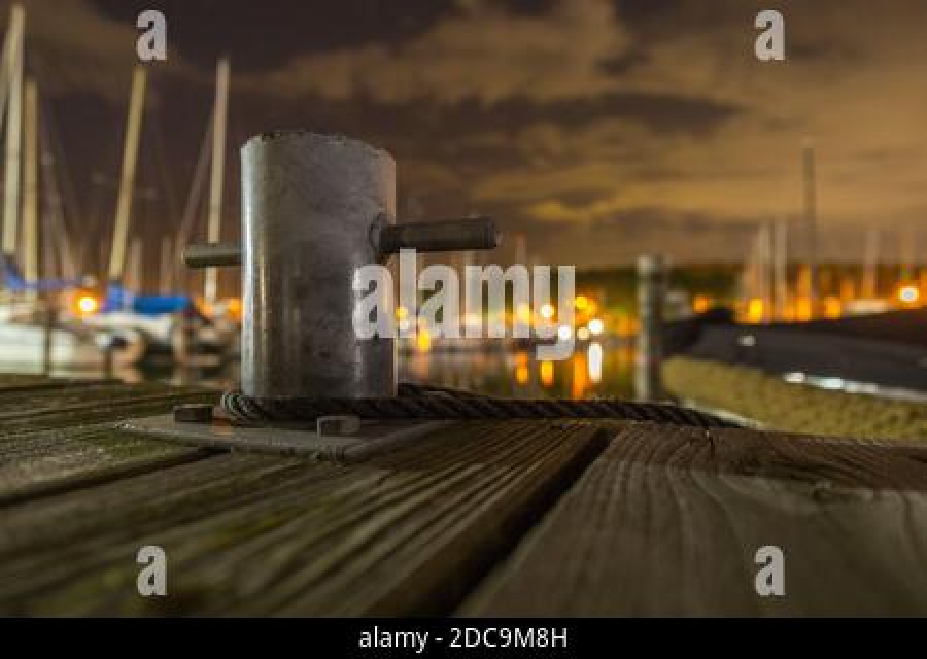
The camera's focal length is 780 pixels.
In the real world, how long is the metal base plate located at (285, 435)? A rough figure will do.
19 cm

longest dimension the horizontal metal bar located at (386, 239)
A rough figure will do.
20 cm

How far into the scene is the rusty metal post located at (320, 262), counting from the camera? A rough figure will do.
52 cm

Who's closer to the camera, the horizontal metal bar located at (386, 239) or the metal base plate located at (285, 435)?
The metal base plate

